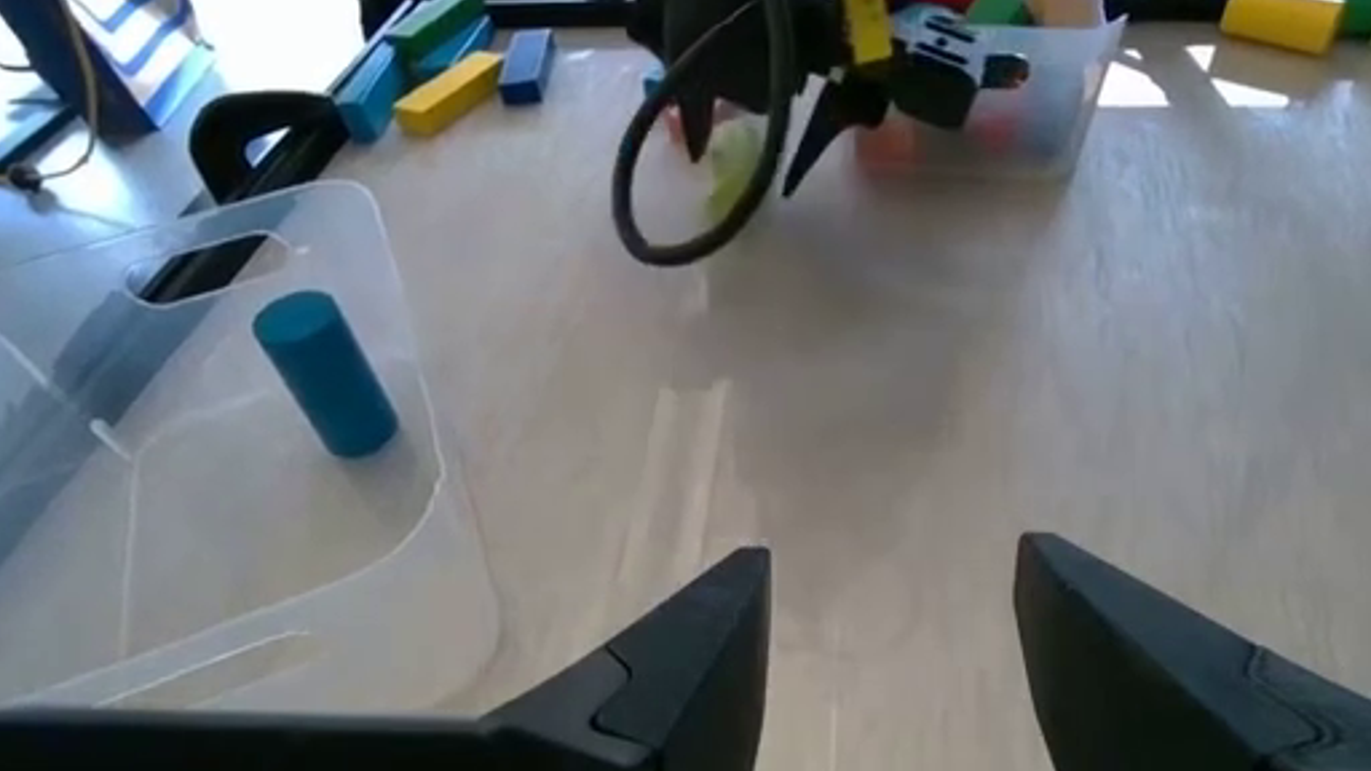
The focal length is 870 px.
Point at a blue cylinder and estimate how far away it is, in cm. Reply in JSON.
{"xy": [303, 335], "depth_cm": 30.2}
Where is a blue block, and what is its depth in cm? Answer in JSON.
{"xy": [376, 87], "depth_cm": 51.6}
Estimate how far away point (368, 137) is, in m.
0.512
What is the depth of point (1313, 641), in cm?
27.5
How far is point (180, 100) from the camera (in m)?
2.421
